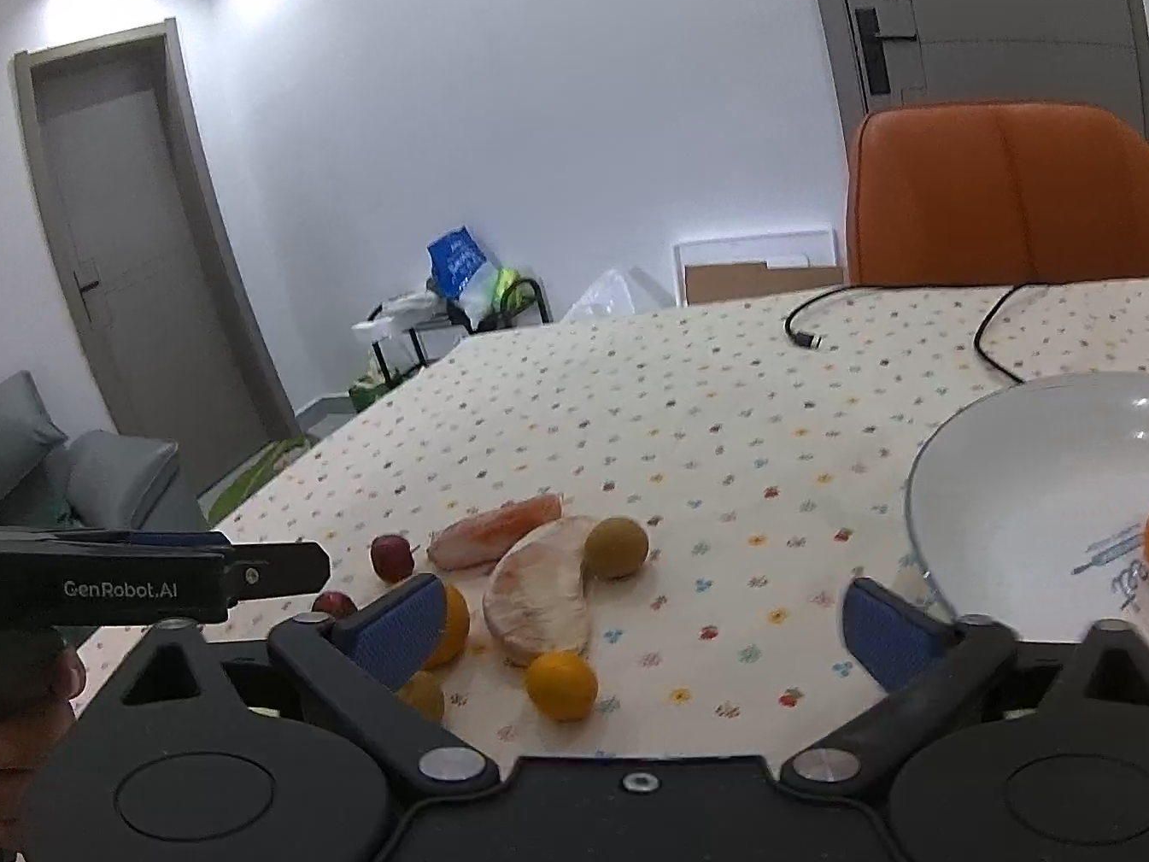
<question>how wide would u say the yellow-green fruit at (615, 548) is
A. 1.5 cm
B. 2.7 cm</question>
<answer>B</answer>
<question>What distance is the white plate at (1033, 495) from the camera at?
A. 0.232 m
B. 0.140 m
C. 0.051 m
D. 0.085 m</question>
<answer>A</answer>
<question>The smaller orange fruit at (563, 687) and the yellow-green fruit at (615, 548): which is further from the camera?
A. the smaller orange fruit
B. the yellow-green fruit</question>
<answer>B</answer>
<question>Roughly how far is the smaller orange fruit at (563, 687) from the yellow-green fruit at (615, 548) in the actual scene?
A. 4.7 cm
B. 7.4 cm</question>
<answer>B</answer>
